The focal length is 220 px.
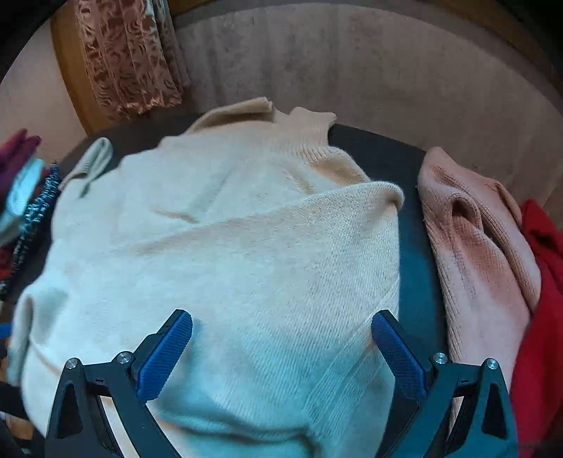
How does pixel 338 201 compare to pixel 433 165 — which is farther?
pixel 433 165

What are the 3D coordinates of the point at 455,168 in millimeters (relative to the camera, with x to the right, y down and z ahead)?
(230, -94, 204)

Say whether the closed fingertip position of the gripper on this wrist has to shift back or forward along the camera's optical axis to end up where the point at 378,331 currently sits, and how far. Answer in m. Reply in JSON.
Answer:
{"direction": "back", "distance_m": 0.029}

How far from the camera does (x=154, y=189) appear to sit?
0.216 metres

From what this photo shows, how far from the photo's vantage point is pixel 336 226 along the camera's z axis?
0.144 metres

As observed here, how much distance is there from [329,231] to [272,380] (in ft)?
0.327

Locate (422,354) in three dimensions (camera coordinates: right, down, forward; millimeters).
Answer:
(56, 45, 63)

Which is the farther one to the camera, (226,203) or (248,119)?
(248,119)

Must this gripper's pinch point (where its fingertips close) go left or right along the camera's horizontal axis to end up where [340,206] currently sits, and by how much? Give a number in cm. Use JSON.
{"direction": "right", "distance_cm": 4.1}

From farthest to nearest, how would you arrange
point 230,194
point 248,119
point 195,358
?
point 248,119
point 230,194
point 195,358

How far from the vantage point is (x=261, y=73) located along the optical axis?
17.91 inches

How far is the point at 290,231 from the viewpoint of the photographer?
14.8cm

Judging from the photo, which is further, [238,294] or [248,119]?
[248,119]

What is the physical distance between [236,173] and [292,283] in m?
0.146

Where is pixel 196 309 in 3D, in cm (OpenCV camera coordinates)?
(-5.4, 4.4, 12.7)

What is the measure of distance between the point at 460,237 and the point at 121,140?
2.218 feet

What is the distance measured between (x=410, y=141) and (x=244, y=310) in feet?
1.759

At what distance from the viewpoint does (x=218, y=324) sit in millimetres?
119

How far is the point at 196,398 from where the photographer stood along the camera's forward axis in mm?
90

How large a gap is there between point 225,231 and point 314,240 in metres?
0.065

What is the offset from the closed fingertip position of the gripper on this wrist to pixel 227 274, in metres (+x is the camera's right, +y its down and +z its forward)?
(-0.037, -0.014, 0.011)

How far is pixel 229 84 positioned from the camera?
1.651ft

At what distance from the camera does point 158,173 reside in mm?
233

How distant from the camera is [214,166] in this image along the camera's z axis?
23.1 centimetres

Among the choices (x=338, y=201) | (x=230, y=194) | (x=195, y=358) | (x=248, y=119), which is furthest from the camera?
(x=248, y=119)

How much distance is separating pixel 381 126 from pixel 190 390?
1.928 ft

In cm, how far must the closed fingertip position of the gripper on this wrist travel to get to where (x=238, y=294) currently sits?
2.8
